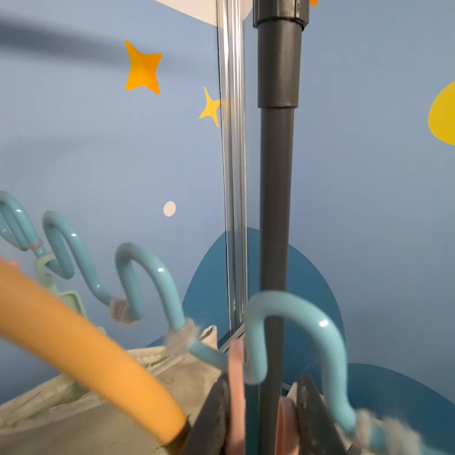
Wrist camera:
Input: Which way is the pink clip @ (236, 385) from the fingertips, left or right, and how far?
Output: Left: 0.007 m.
